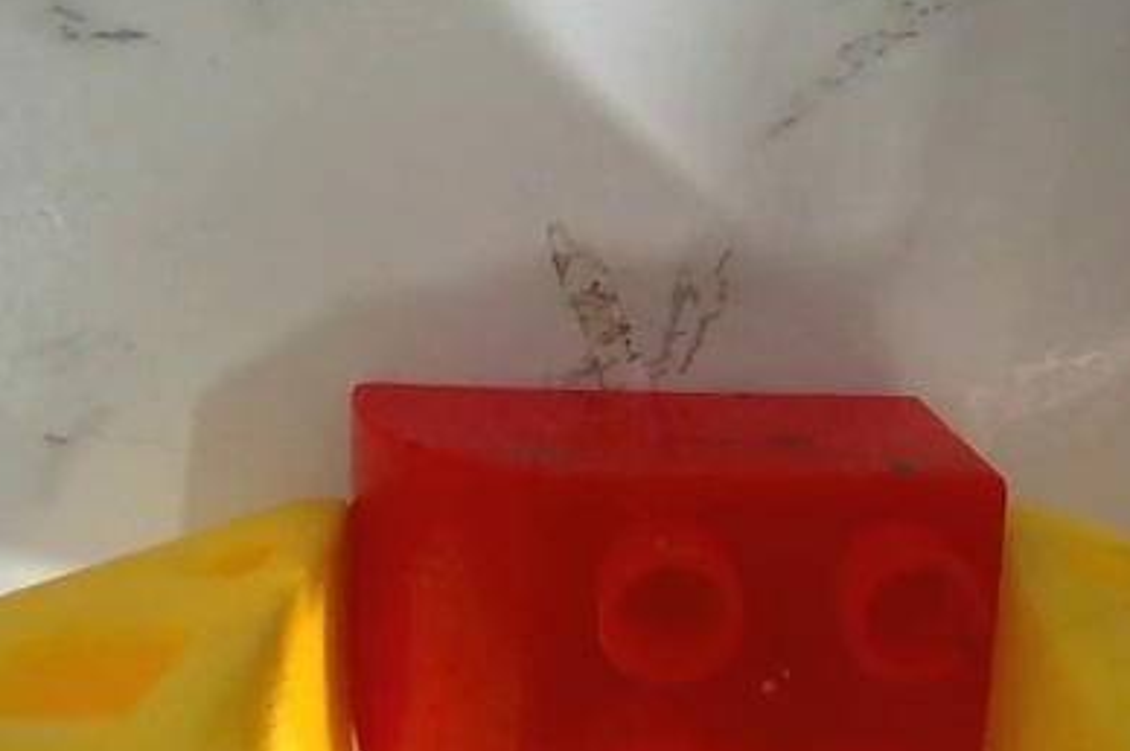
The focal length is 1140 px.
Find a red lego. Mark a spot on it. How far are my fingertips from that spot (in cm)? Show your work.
Where the fingertips would meet: at (657, 565), depth ≈ 9.5 cm
Red lego: at (671, 636), depth ≈ 7.7 cm
Ahead = object depth - fingertip depth = 7.7 - 9.5 = -1.8 cm
Right of the fingertips ≈ 0.1 cm
Down from the fingertips ≈ -0.1 cm
Distance = √(ahead² + right² + down²) = √((-1.8)² + 0.1² + (-0.1)²) = 1.8 cm
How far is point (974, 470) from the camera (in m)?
0.082
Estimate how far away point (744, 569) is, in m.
0.078
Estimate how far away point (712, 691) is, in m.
0.078
